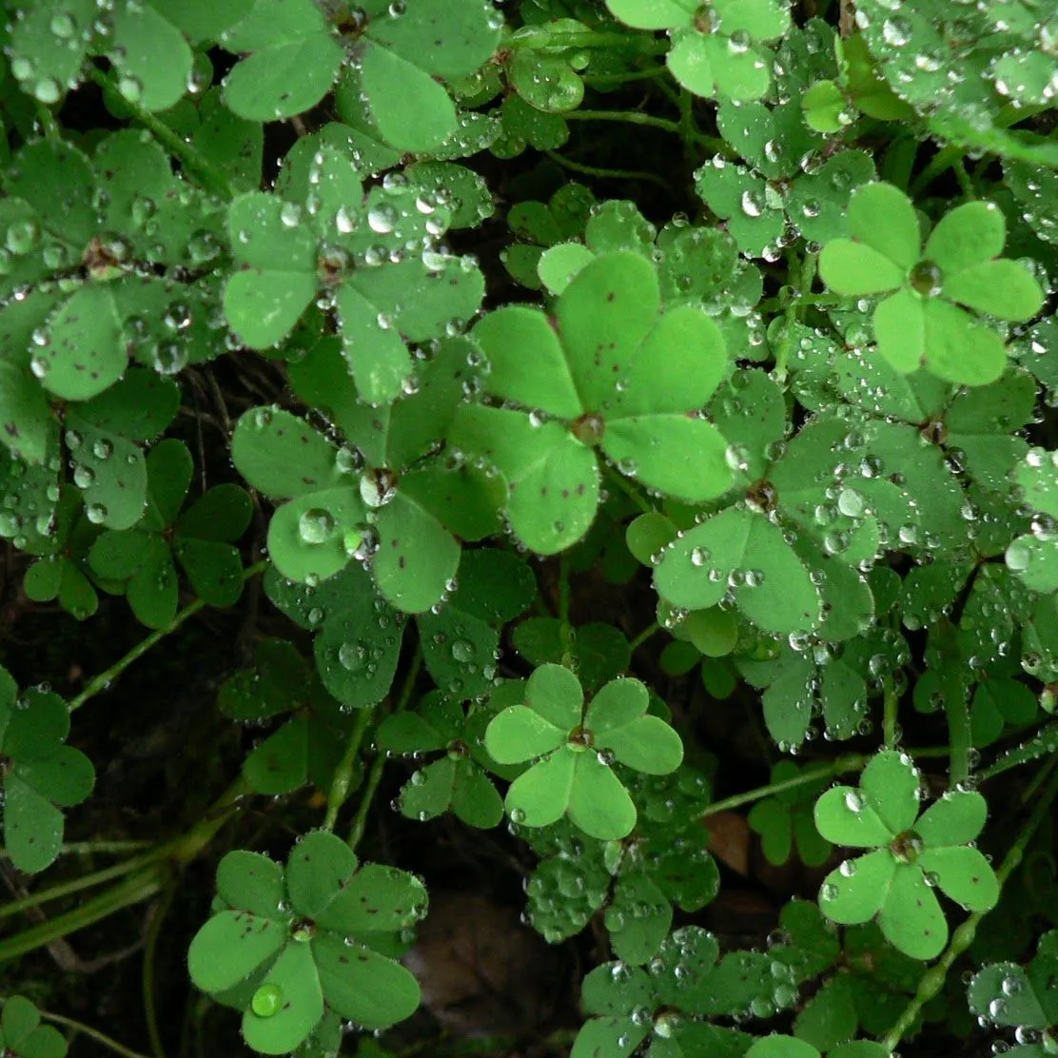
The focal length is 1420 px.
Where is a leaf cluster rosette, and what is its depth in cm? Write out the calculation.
Position in the image: (596, 400)
Opposite edges: (507, 519), (687, 305)
Span in pixels = √((687 - 507)² + (519 - 305)²) = 280 px
Actual span ≈ 2.4 cm
Distance from the camera = focal length · actual span / span in pixels = 1420 · 2.4 / 280 = 12.2 cm
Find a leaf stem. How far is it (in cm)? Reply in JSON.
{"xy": [970, 922], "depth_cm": 15.0}
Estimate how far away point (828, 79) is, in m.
0.149
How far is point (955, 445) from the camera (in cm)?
14.6
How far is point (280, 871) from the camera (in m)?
0.143
